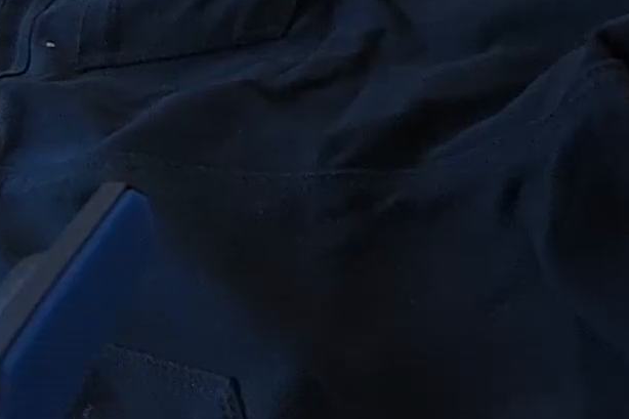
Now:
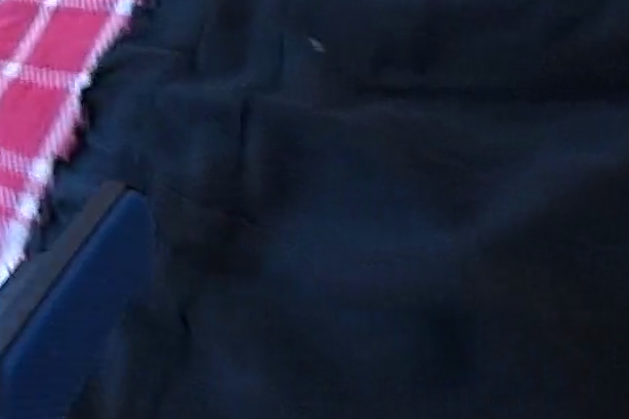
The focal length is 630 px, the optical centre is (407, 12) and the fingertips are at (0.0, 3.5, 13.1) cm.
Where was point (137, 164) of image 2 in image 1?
out of view
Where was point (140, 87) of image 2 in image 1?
out of view
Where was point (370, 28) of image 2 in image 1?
[83, 27]
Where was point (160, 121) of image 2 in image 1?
out of view
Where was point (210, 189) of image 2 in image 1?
out of view
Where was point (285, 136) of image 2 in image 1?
[21, 101]
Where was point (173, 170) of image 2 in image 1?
out of view
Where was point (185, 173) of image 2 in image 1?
out of view
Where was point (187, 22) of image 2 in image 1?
out of view
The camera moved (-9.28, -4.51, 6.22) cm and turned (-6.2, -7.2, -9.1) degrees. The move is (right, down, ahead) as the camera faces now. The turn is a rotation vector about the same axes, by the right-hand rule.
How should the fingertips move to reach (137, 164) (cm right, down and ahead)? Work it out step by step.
Match in image 1: out of view, so can't triangulate
Depth by eye ≈ 16.8 cm
Right of the camera ≈ -7.9 cm
Down from the camera ≈ 4.4 cm
Offset = (right, down, depth) - fingertips = (-7.9, 4.4, 16.8) - (0.0, 3.5, 13.1) = (-7.9, 0.9, 3.7) cm
Between the fingers? no
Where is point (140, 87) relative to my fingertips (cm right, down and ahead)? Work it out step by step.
Match in image 1: out of view, so can't triangulate
Depth by eye ≈ 18.5 cm
Right of the camera ≈ -8.4 cm
Down from the camera ≈ 2.4 cm
Offset = (right, down, depth) - fingertips = (-8.4, 2.4, 18.5) - (0.0, 3.5, 13.1) = (-8.4, -1.1, 5.4) cm
Between the fingers? no
